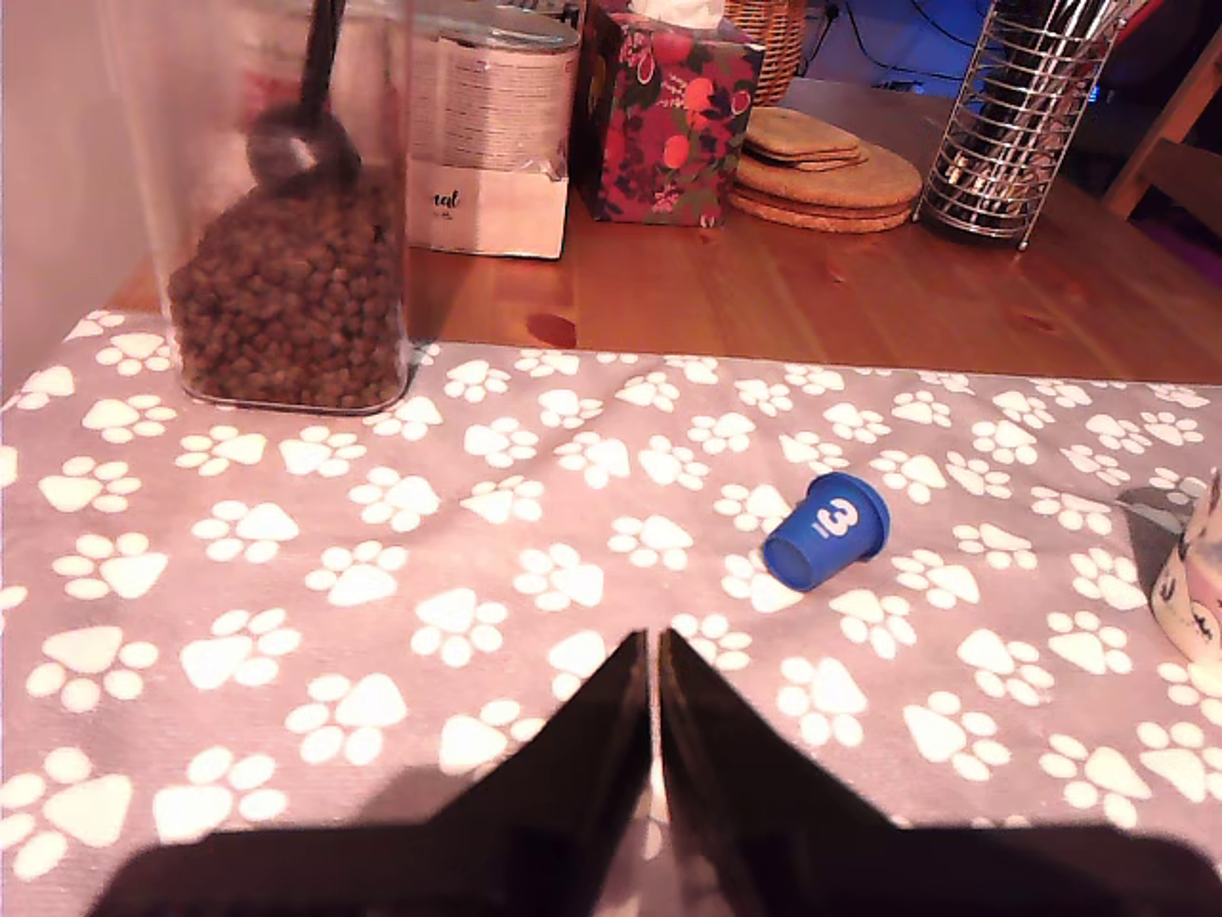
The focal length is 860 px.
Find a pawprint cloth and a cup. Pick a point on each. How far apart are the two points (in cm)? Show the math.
Pawprint cloth: at (277, 619), depth ≈ 25.4 cm
Cup: at (837, 526), depth ≈ 28.2 cm
Gap across the image ≈ 17.3 cm
Depth gap = 28.2 − 25.4 = 2.8 cm
Straight-line distance = √(gap across the image² + depth gap²) = √(17.3² + 2.8²) = 17.5 cm
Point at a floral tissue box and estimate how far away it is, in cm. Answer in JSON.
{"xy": [663, 90], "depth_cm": 46.4}
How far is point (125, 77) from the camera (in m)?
0.23
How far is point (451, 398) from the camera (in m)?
0.35
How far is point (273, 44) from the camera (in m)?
0.23
